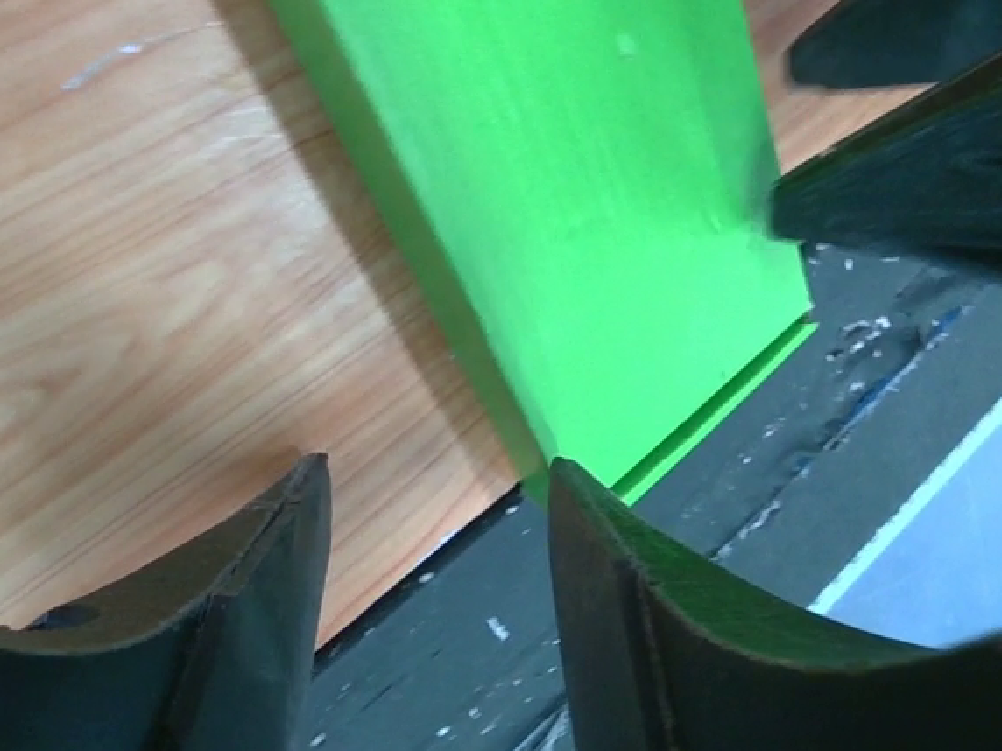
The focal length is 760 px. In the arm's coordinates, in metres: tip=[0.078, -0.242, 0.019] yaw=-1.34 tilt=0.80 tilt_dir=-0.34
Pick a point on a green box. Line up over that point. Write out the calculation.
Green box: at (536, 81)
Where the gripper would land: (401, 447)
Gap right in the image: about 0.012 m
Gap up in the image: about 0.071 m
Image right, in the arm's axes = (cos(yaw), sin(yaw)) = (cos(-1.34), sin(-1.34)) = (0.229, -0.973)
Image up, in the arm's axes = (-sin(yaw), cos(yaw)) = (0.973, 0.229)
Move = gap right * image right + gap up * image up = 0.012 * (0.229, -0.973) + 0.071 * (0.973, 0.229) = (0.072, 0.005) m
Goal = tip + move = (0.078, -0.242) + (0.072, 0.005) = (0.150, -0.237) m
Length of the move = sqrt(0.072^2 + 0.005^2) = 0.072 m
Lined up before moving (within 0.02 m)? 0.072 >= 0.02, so no
